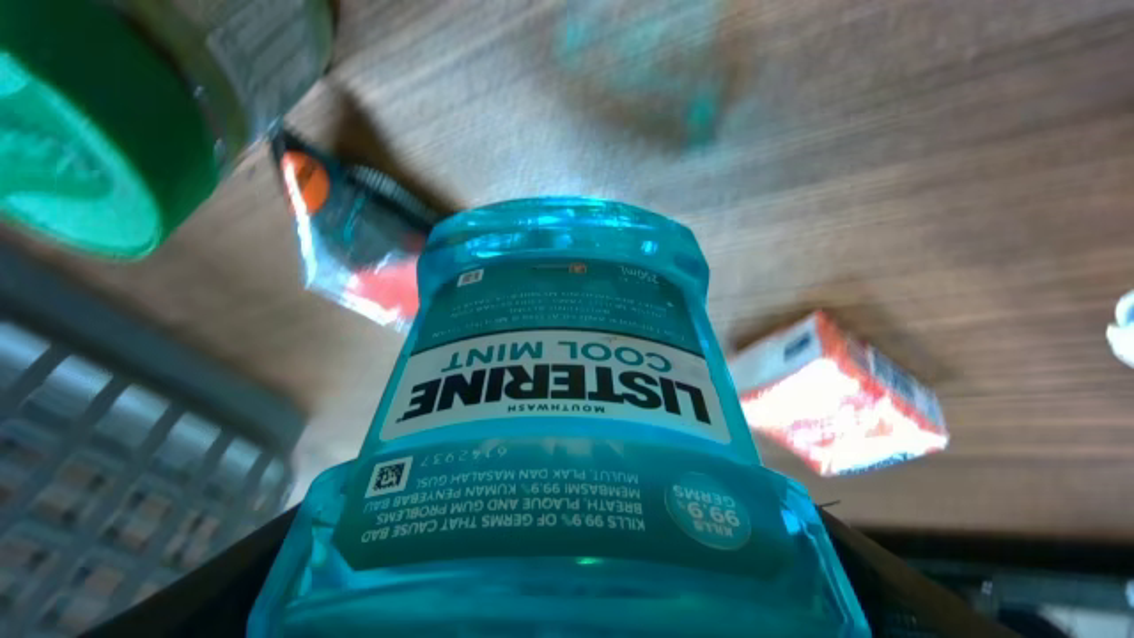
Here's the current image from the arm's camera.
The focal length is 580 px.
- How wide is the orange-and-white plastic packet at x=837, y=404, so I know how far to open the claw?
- A gripper closing on the orange-and-white plastic packet at x=837, y=404 needs an opening of about 5.2 centimeters.
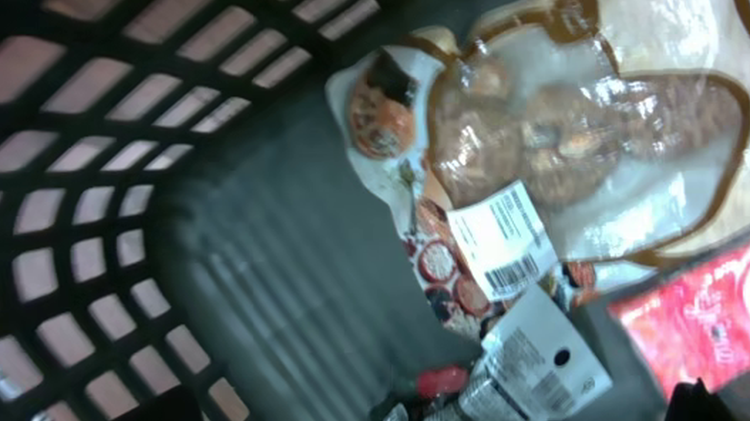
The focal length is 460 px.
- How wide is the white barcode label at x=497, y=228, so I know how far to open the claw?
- A gripper closing on the white barcode label at x=497, y=228 needs an opening of about 3.8 centimeters.
